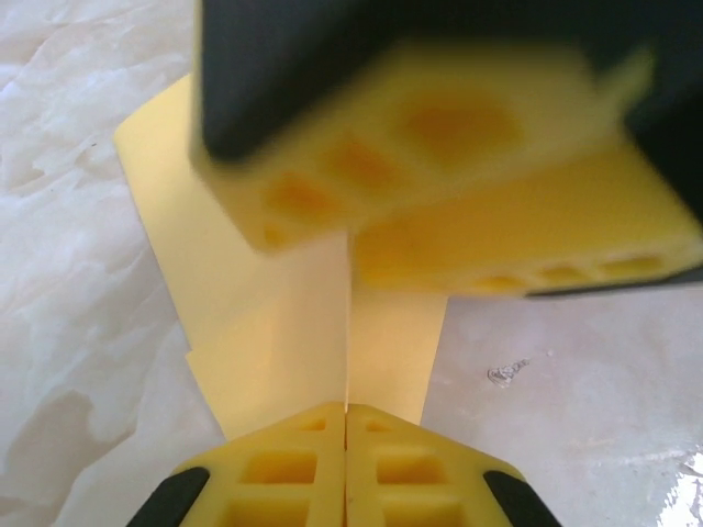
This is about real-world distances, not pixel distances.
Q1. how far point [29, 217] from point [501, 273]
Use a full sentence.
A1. A straight line from point [29, 217] to point [501, 273] would be 166 millimetres long.

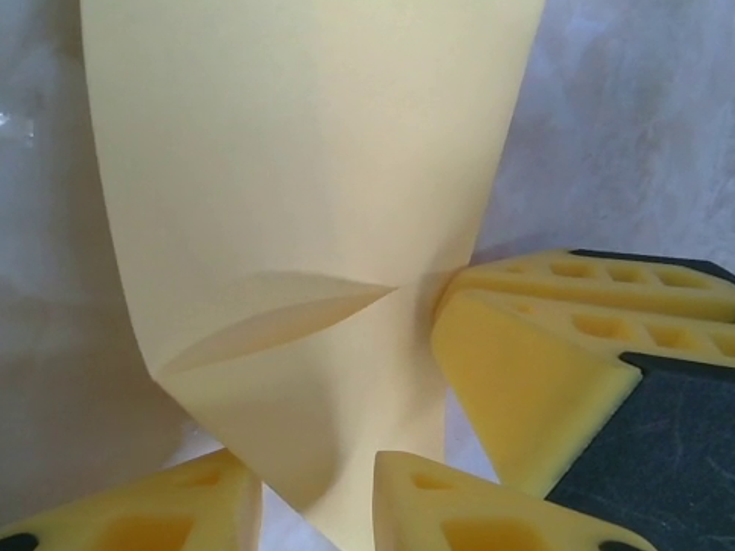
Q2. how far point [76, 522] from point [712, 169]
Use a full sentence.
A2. A straight line from point [76, 522] to point [712, 169] would be 295 millimetres long.

